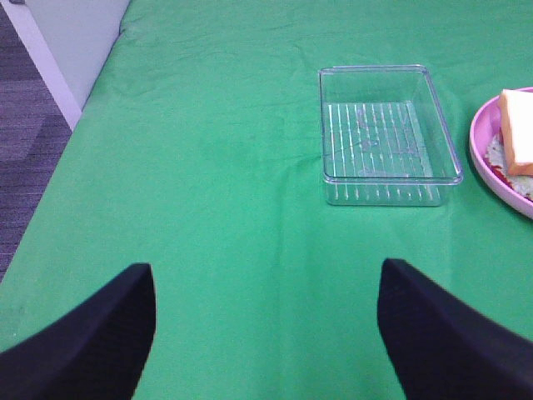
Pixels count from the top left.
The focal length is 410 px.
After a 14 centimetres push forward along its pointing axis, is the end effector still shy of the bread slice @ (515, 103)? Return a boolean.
True
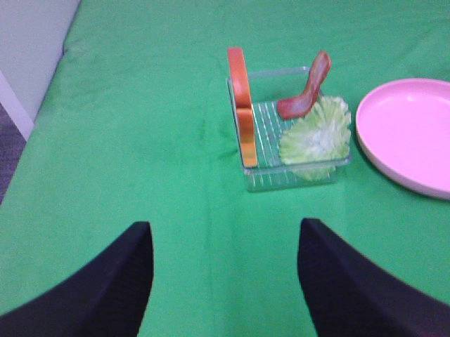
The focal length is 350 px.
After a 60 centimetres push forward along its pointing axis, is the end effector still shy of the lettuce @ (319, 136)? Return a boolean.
False
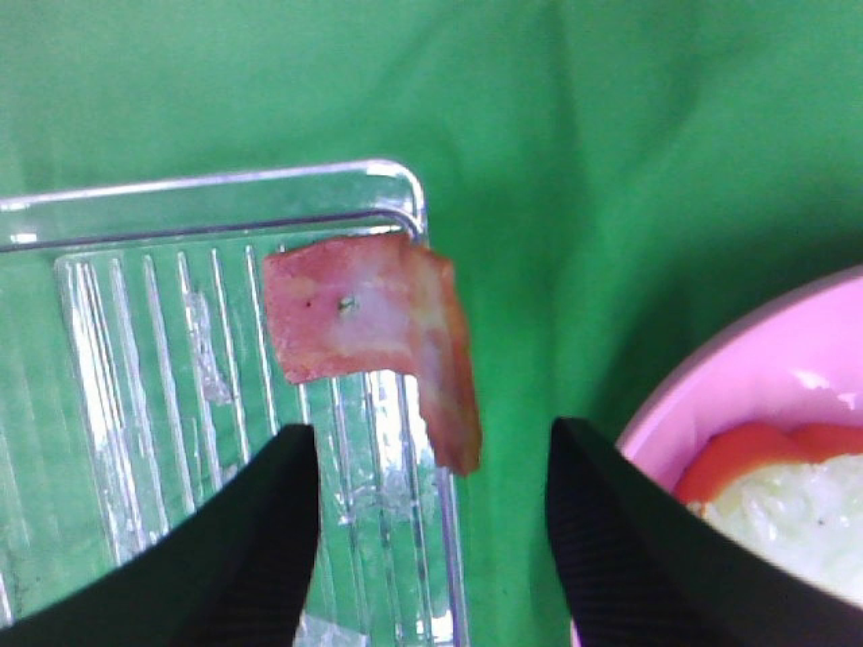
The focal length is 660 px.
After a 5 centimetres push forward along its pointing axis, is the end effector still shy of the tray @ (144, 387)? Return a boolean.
True
